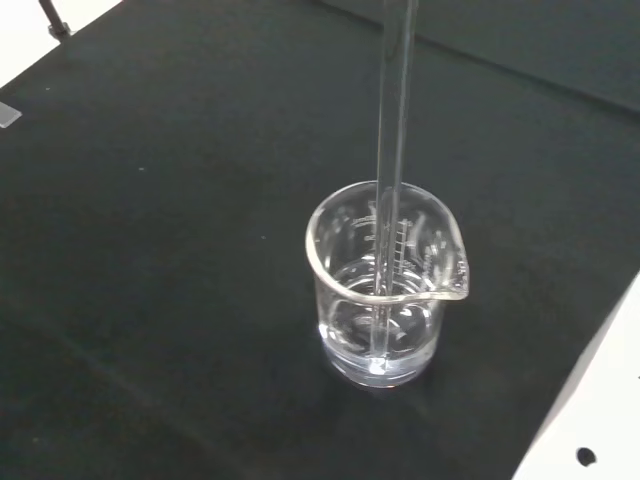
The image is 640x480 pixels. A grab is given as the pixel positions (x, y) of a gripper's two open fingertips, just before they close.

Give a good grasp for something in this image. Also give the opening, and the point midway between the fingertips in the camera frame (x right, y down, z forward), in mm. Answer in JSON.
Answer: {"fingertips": [[290, 265], [481, 276]], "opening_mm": 90, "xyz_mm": [29, 14, 289]}

